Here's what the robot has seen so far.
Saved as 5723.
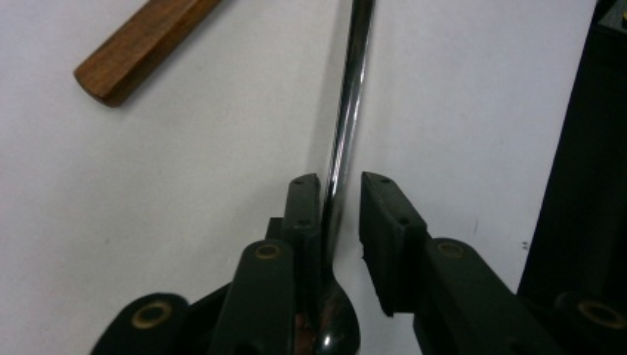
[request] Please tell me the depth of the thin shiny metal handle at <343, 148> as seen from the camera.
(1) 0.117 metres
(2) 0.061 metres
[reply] 1
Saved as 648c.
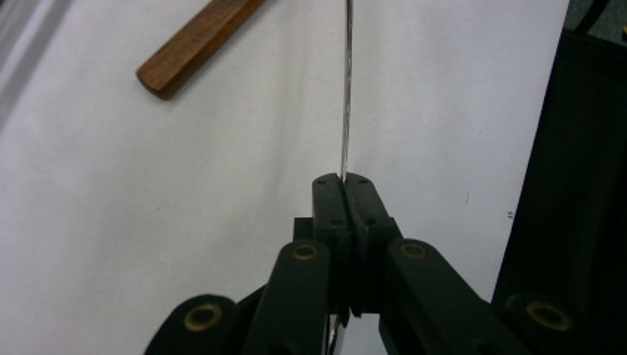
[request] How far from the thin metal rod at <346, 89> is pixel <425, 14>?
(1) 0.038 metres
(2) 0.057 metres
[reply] 2
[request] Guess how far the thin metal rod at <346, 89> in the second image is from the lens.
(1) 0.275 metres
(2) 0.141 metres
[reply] 2
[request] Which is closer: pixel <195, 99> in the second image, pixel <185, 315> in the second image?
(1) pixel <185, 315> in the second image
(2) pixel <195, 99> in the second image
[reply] 1
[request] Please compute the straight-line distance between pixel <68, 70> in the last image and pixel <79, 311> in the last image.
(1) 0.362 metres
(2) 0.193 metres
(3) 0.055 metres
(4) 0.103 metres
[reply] 4
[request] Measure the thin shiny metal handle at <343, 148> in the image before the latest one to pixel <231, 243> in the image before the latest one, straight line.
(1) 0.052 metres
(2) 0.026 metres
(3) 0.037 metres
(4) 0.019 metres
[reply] 1
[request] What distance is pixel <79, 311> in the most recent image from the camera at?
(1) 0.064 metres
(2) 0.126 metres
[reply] 2
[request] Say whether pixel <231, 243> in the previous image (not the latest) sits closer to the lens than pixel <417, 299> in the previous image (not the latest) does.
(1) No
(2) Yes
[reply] 1
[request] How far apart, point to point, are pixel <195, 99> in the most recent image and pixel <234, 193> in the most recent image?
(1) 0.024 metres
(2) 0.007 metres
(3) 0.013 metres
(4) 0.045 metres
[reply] 4
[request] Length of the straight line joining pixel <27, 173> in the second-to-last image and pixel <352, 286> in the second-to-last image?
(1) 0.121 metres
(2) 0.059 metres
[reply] 1
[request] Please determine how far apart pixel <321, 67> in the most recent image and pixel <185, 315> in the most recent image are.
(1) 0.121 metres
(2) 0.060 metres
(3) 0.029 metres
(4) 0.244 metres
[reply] 1
